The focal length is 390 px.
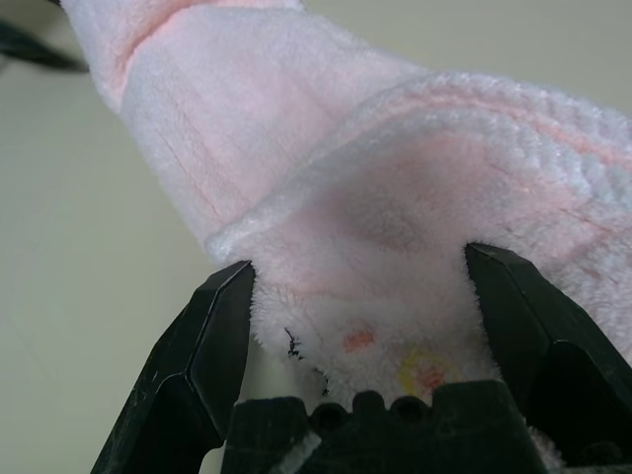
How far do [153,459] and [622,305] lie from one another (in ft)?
0.388

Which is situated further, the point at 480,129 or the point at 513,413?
the point at 480,129

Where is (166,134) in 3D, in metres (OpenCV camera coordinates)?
(-0.063, -0.044, 0.168)

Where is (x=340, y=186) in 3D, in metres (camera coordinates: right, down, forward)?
(0.010, -0.017, 0.134)

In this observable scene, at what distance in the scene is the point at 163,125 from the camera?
0.170 meters

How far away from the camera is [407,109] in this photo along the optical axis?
5.29 inches

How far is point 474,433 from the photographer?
5.7 cm

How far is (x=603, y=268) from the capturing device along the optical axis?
10.7 cm

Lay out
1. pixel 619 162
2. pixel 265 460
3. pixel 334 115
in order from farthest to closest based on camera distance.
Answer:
pixel 334 115, pixel 619 162, pixel 265 460

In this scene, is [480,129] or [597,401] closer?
[597,401]

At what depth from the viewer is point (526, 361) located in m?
0.084

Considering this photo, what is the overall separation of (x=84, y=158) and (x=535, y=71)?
197mm

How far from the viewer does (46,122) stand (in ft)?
0.626

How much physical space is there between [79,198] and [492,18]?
0.646ft

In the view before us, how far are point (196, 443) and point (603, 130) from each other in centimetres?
13.8

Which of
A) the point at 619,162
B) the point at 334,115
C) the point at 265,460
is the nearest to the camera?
the point at 265,460

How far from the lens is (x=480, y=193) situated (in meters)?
0.123

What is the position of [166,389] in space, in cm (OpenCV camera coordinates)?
(-2.7, 2.9, 7.3)

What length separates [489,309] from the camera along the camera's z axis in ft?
0.343

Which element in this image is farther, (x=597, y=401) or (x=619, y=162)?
(x=619, y=162)

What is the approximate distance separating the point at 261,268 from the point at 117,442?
0.072m

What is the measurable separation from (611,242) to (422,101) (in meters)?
0.072

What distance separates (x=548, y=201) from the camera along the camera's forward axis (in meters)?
0.116
